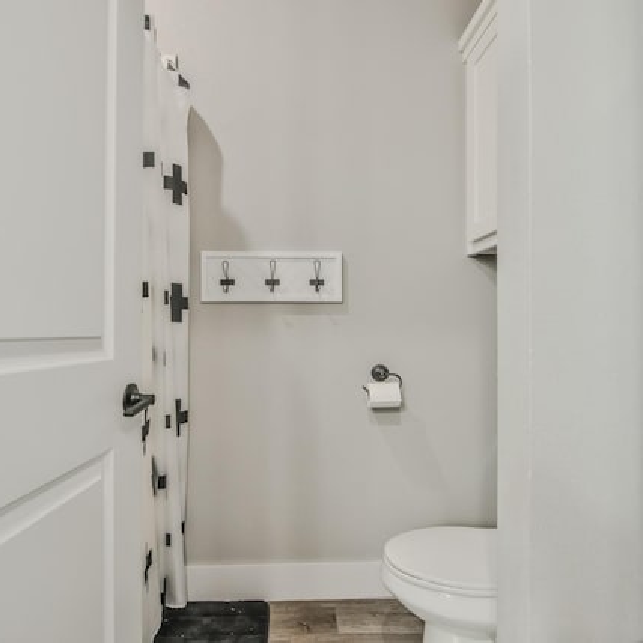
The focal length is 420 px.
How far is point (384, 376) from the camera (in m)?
1.700
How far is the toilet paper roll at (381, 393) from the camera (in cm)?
161.4
